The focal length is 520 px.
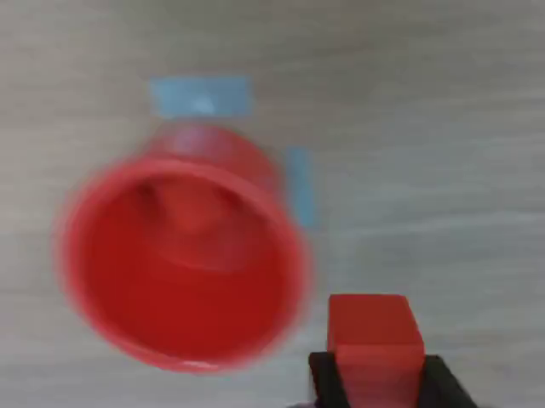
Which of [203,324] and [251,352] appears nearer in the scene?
[251,352]

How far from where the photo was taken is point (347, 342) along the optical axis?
0.14m

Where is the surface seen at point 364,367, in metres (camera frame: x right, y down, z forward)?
(0.026, 0.045, 0.145)

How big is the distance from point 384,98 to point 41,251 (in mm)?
197

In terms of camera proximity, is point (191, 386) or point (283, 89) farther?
point (191, 386)

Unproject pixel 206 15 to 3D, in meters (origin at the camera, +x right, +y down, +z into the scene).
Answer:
(-0.028, -0.083, 0.229)

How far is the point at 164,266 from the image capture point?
0.861 feet

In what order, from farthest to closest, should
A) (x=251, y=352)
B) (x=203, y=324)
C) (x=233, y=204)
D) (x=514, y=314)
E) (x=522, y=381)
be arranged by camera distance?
(x=522, y=381) > (x=514, y=314) > (x=233, y=204) > (x=203, y=324) > (x=251, y=352)

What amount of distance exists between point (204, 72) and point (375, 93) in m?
0.08

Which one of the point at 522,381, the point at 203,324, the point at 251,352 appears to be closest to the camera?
the point at 251,352

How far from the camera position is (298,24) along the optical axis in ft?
0.75

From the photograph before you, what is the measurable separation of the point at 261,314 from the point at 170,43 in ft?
0.42

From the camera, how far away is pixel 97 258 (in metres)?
0.21

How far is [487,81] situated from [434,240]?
3.30 inches

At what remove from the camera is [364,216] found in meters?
0.27

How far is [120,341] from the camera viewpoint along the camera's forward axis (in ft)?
0.70

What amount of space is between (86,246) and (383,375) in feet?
0.40

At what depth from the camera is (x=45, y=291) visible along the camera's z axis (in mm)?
296

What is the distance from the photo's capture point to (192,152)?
0.639 ft

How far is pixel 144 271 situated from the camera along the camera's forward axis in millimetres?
248

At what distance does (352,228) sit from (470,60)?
0.10m

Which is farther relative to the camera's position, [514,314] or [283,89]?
[514,314]

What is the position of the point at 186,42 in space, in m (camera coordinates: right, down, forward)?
(-0.038, -0.073, 0.234)
